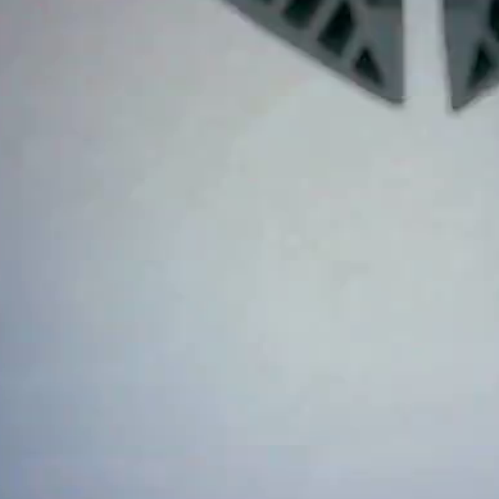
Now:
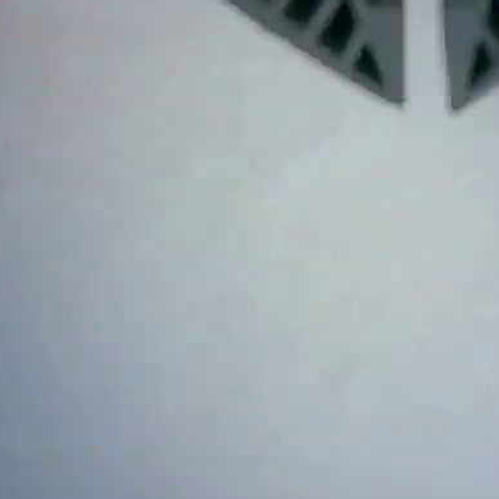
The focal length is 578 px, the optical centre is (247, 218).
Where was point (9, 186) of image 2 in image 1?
[7, 170]
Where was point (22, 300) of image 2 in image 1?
[29, 274]
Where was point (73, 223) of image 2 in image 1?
[70, 198]
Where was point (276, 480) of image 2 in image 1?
[274, 406]
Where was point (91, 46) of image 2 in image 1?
[72, 35]
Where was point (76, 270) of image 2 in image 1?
[76, 240]
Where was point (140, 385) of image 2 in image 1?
[145, 338]
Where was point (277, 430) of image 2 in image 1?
[271, 361]
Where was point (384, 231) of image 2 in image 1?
[348, 174]
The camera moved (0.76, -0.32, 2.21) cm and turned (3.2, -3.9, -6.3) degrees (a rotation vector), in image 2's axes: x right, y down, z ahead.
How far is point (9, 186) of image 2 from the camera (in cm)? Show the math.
Match in image 1: (7, 170)
Lens distortion: small
Corrected for the turn = (7, 170) rotated by (-3.2, 3.9, 6.3) degrees = (57, 180)
Disparity in x = 57 - 9 = 48 px
Pixels from centre = 57 - 247 = -190 px
Depth = (focal length * move right - pixels from centre * move ahead) / disparity = (578 * 0.76 - (-190) * 2.21) / 48 = (439.28 - (-419.9)) / 48 = 859.18 / 48 = 17.9 cm
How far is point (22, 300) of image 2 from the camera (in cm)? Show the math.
Match in image 1: (29, 274)
Lens distortion: small
Corrected for the turn = (29, 274) rotated by (-3.2, 3.9, 6.3) degrees = (65, 283)
Disparity in x = 65 - 22 = 43 px
Pixels from centre = 65 - 247 = -182 px
Depth = (focal length * move right - pixels from centre * move ahead) / disparity = (578 * 0.76 - (-182) * 2.21) / 43 = (439.28 - (-402.22)) / 43 = 841.5 / 43 = 19.6 cm
